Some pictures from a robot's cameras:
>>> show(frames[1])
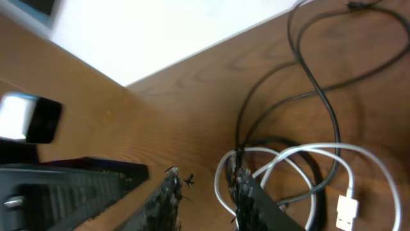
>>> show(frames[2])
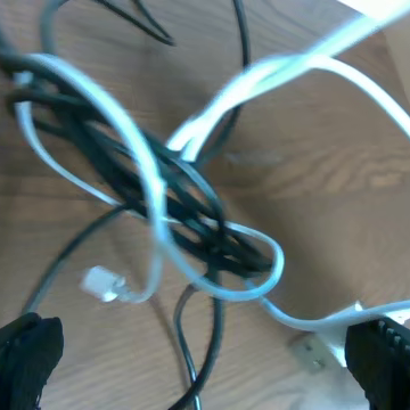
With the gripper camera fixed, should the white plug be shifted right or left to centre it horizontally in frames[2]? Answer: Right
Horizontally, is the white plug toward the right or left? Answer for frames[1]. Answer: Right
